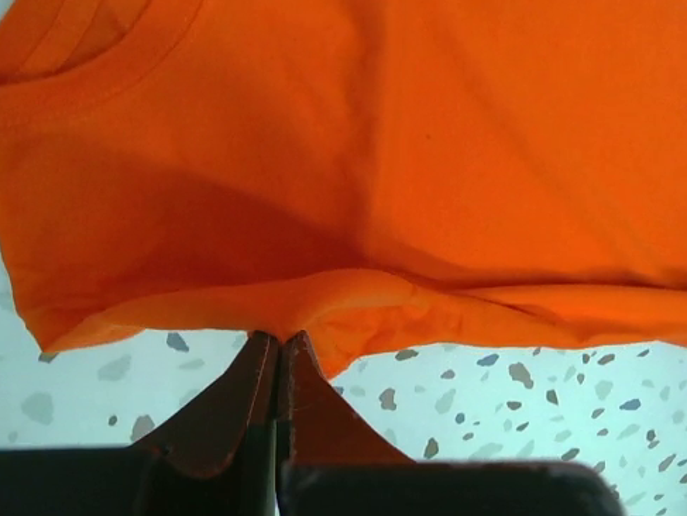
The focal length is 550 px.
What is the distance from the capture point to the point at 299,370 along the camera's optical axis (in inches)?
4.28

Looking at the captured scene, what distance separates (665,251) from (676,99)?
10.2 centimetres

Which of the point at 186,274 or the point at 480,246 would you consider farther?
the point at 480,246

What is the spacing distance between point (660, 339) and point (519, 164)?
184mm

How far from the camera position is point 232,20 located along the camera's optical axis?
24.1 cm

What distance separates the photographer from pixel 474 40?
27.8cm

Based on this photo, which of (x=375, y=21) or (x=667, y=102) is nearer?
(x=375, y=21)

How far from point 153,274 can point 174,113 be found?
8.2cm

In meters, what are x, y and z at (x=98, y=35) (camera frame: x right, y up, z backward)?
(-0.105, 0.095, -0.226)

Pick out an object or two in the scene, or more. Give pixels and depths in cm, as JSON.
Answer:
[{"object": "collar", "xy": [165, 40], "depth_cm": 23.6}, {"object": "orange cloth", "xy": [446, 100], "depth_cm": 28.7}]

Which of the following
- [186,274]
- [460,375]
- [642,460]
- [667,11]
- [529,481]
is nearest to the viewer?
[529,481]

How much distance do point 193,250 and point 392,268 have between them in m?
0.111

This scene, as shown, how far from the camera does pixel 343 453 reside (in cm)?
3.4

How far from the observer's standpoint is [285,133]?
26.8 centimetres

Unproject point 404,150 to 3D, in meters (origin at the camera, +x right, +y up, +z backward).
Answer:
(0.031, 0.056, -0.288)

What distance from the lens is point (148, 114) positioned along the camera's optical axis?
9.70 inches

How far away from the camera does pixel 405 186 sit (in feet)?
0.974

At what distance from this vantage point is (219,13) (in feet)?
0.782
